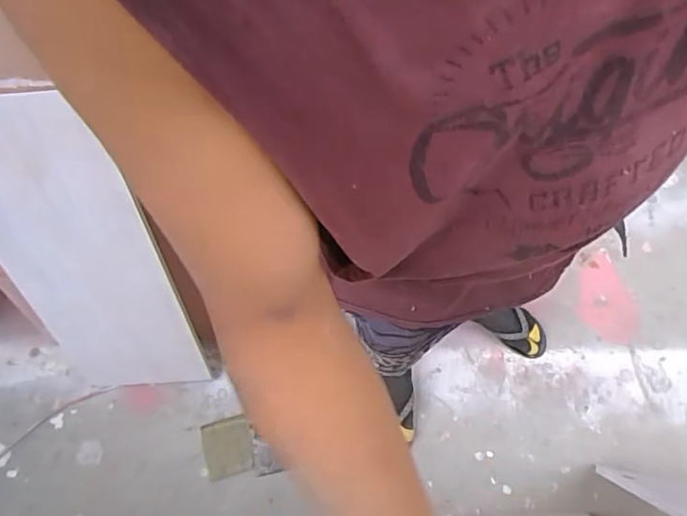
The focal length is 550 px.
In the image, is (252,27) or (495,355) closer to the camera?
(252,27)

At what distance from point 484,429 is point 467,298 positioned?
863 millimetres

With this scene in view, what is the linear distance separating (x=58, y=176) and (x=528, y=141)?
960 mm

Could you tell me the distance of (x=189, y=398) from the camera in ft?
4.474

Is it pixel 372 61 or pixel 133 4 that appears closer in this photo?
pixel 133 4

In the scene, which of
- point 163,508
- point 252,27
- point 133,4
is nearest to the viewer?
point 133,4

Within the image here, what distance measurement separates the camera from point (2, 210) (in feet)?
3.195

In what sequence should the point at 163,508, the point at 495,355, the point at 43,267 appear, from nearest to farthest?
the point at 43,267 < the point at 163,508 < the point at 495,355

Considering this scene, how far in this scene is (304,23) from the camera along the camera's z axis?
202mm

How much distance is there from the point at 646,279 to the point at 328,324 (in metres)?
1.388

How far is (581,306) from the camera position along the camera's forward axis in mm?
1442

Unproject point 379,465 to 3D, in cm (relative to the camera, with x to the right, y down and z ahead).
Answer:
(2.2, 12.6, 33.2)

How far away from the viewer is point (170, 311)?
1.307 meters

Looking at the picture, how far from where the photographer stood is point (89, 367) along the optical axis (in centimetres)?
136.3

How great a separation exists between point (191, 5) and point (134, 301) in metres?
1.150

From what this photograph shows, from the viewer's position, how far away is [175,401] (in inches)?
53.59

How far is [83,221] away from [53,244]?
0.236ft

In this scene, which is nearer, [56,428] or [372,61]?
[372,61]

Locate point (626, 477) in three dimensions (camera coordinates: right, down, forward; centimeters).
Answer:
(64.3, 49.7, 124.4)

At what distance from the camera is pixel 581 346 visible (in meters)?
1.406

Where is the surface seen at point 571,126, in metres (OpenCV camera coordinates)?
(0.123, -0.071, 0.295)

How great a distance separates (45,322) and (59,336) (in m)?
0.055

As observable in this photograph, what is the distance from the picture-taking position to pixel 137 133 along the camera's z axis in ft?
0.762
